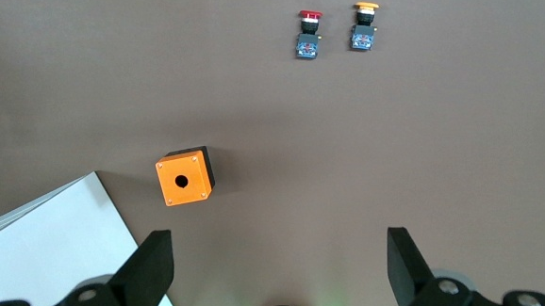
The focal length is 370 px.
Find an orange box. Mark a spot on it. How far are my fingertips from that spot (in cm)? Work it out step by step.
Where the fingertips would meet: pixel (279, 234), depth ~ 16.4 cm
Orange box: pixel (185, 173), depth ~ 60.0 cm
Ahead = object depth - fingertip depth = 60.0 - 16.4 = 43.6 cm
Right of the fingertips ~ -18.5 cm
Down from the fingertips ~ 5.8 cm
Straight-line distance = sqrt(ahead**2 + right**2 + down**2) = sqrt(43.6**2 + (-18.5)**2 + 5.8**2) = 47.7 cm
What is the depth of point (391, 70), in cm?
64.2
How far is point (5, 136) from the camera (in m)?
0.647
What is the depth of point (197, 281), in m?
0.699
